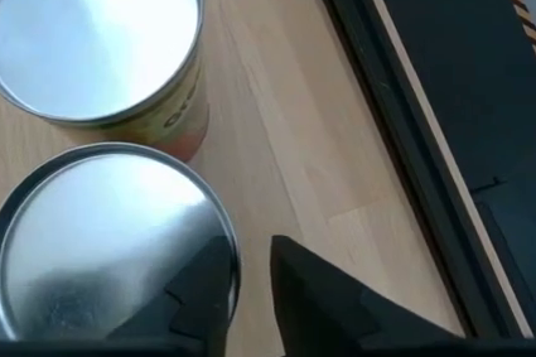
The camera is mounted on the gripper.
The left/right gap between the gripper fingers and the orange-labelled can located at (88, 33) measures 0.04 m to the left.
The remaining forward travel before the fingers are even with the orange-labelled can located at (88, 33) is 0.02 m.
In image space, the end effector points at the orange-labelled can located at (88, 33) after moving up.
